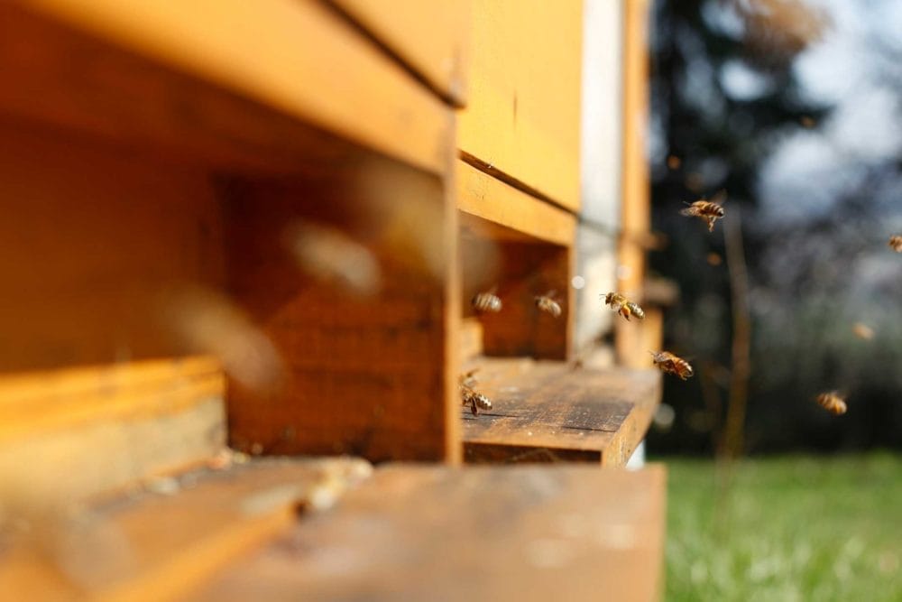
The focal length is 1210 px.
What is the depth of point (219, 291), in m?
0.380
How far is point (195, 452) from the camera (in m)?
0.371
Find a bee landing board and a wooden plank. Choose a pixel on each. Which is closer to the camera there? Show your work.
Bee landing board: at (559, 412), depth ≈ 45.9 cm
Wooden plank: at (346, 335), depth ≈ 37.5 cm
Depths: 37.5 < 45.9
Closer: wooden plank
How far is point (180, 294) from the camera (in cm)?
36.7
